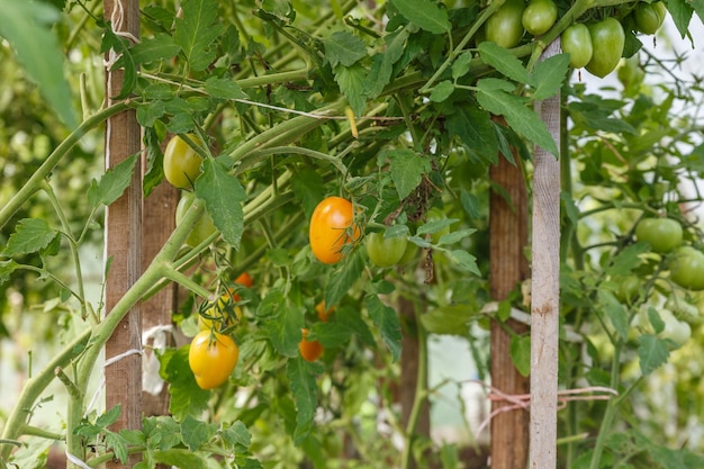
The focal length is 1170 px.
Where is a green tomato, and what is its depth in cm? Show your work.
Pixel: (605, 46)
Endpoints: (599, 77), (611, 18)
Apparent span = √((611 - 599)² + (77 - 18)²) = 60 px
Physical span ≈ 5.4 cm
Depth = focal length · physical span / apparent span = 1170 · 5.4 / 60 = 105.3 cm
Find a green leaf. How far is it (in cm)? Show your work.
Pixel: (223, 199)
Endpoints: (208, 159), (238, 247)
Apparent span = √((238 - 208)² + (247 - 159)²) = 93 px
Physical span ≈ 8.1 cm
Depth = focal length · physical span / apparent span = 1170 · 8.1 / 93 = 101.9 cm
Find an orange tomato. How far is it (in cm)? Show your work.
Pixel: (332, 228)
Endpoints: (325, 263), (339, 197)
Apparent span = √((339 - 325)² + (263 - 197)²) = 67 px
Physical span ≈ 6.2 cm
Depth = focal length · physical span / apparent span = 1170 · 6.2 / 67 = 108.3 cm
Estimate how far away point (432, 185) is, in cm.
109.6
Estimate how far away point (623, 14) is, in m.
1.10
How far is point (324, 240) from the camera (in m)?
1.07
